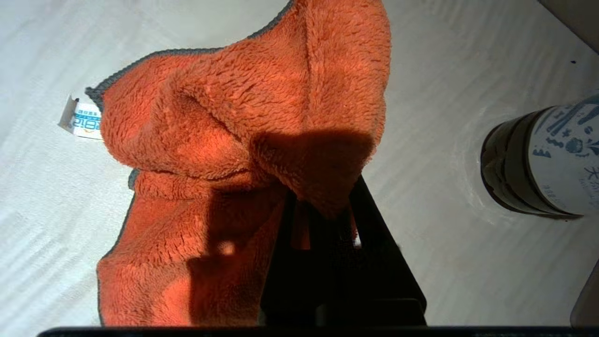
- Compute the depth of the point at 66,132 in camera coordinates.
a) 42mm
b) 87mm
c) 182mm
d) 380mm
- c
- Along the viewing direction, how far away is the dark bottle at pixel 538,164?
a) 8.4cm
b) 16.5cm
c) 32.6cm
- b
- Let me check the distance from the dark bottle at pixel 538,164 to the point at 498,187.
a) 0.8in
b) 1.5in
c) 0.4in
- b
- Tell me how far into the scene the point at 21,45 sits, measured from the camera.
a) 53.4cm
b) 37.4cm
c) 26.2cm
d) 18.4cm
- d
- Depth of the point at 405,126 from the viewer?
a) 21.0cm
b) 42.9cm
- a
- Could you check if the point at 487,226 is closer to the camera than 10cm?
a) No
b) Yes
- a
